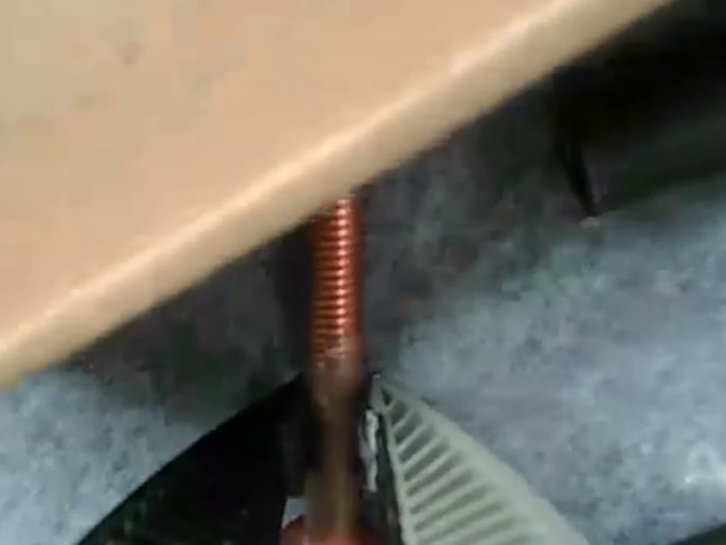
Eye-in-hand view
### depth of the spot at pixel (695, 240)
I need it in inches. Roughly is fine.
It's 4 inches away.

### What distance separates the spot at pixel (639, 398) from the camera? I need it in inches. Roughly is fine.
Roughly 5 inches from the viewpoint.

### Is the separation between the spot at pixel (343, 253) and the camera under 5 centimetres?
Nope

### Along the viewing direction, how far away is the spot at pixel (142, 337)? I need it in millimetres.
About 127 millimetres from the camera.

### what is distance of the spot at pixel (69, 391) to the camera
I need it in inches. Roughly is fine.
Looks like 5 inches.

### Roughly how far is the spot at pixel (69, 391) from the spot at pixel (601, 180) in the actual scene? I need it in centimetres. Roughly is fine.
It's about 10 centimetres.

